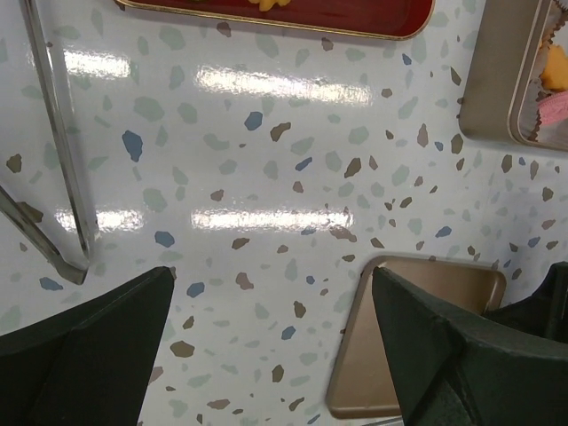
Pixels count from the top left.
The left/right gap between the gripper fingers and the red tray located at (x=395, y=19) measures 9.4cm right.
Moving straight along its axis, the tool tip reaches the level of the red tray located at (x=395, y=19) after 21.7cm.
